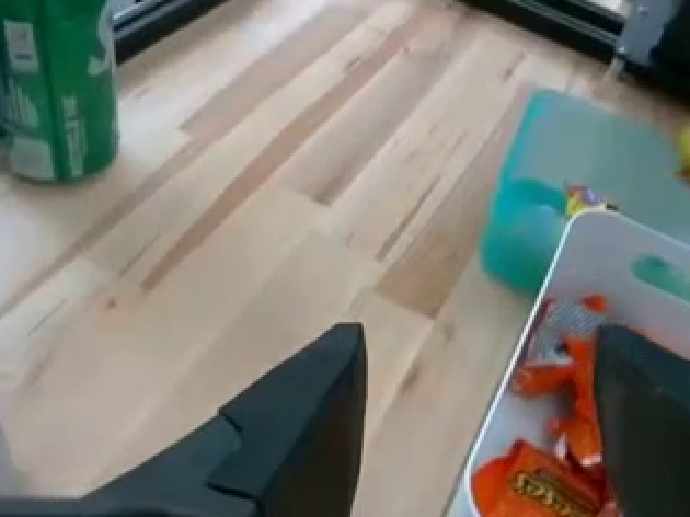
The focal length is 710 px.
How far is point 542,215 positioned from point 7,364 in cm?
27.0

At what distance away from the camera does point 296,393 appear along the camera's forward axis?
81mm

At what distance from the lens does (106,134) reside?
408mm

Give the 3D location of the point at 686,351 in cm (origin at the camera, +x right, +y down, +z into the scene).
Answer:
(18.6, 5.1, 37.0)

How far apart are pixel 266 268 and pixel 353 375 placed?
1.021 feet

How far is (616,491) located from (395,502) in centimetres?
23.5

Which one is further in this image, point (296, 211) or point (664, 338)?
point (296, 211)

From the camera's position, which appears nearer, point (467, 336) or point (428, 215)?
point (467, 336)

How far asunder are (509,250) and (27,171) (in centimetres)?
26.9

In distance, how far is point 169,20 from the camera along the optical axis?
0.537 m

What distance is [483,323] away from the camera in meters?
0.395

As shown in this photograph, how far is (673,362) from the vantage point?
0.087 meters

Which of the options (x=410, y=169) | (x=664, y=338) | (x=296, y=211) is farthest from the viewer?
(x=410, y=169)

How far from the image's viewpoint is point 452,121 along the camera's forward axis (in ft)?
1.723

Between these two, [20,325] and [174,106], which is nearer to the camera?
[20,325]

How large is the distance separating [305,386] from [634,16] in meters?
0.688

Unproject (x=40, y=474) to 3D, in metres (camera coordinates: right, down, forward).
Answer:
(-0.122, 0.087, 0.303)

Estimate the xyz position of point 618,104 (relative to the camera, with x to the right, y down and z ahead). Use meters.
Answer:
(0.236, -0.133, 0.586)

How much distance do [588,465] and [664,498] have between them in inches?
9.96

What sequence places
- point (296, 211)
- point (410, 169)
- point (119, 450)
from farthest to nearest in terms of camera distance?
point (410, 169)
point (296, 211)
point (119, 450)

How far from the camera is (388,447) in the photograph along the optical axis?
334 millimetres

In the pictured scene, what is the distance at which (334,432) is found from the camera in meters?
0.082

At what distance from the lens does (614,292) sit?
37.1 cm
